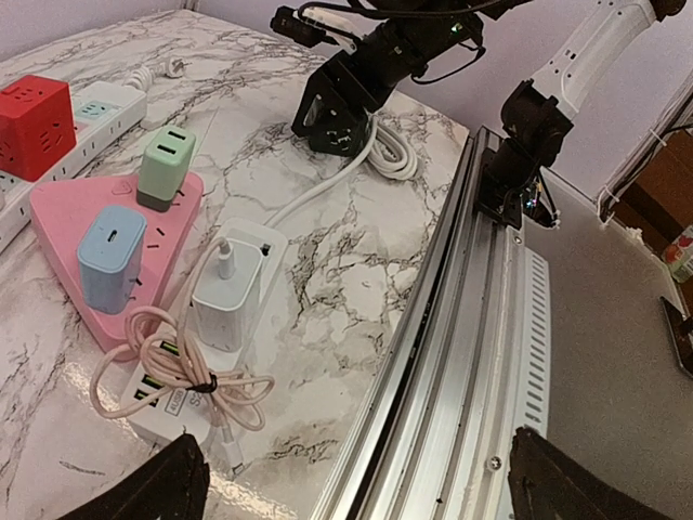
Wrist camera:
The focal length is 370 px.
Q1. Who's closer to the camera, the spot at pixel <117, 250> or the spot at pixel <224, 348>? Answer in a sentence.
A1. Between the spot at pixel <117, 250> and the spot at pixel <224, 348>, the one more in the foreground is the spot at pixel <117, 250>.

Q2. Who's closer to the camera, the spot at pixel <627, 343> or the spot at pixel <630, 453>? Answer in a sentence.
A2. Between the spot at pixel <627, 343> and the spot at pixel <630, 453>, the one more in the foreground is the spot at pixel <630, 453>.

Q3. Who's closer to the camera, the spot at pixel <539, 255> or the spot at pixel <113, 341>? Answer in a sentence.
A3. Between the spot at pixel <539, 255> and the spot at pixel <113, 341>, the one more in the foreground is the spot at pixel <113, 341>.

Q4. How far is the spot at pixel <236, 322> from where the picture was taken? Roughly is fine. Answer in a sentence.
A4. From where the picture was taken, the spot at pixel <236, 322> is about 17 centimetres away.

